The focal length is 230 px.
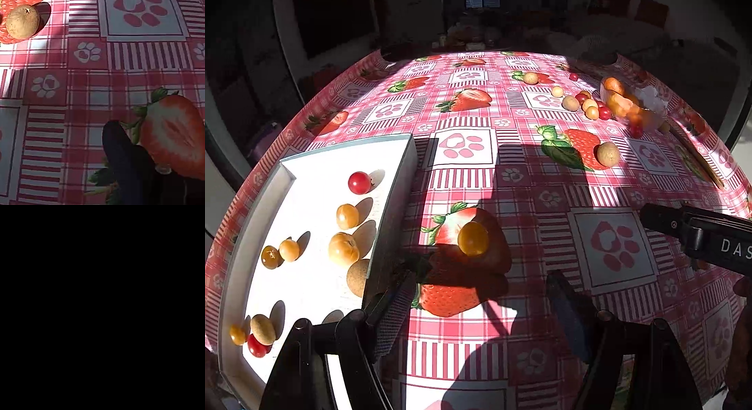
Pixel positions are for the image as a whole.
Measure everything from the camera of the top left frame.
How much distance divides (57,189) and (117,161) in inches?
1.90

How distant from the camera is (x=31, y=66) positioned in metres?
0.157

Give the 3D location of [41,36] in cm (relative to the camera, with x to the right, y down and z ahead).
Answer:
(-4.7, -5.2, 16.7)

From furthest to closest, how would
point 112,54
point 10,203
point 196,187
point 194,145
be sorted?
point 112,54 → point 194,145 → point 10,203 → point 196,187

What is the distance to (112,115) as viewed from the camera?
0.148 metres

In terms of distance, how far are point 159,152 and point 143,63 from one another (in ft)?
0.211

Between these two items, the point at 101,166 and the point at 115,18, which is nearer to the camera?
the point at 101,166

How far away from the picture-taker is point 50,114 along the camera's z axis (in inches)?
5.72

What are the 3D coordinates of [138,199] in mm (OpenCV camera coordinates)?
(15, 37, 80)

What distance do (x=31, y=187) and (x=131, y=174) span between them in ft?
0.229

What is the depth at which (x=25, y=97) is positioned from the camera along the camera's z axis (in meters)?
0.148

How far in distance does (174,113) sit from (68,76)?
7.8cm

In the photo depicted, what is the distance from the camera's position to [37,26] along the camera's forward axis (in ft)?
0.512

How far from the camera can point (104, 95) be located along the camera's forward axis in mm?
153

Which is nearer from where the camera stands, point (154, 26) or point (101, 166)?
point (101, 166)

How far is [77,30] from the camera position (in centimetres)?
17.0

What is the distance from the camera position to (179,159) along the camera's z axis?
5.51 inches
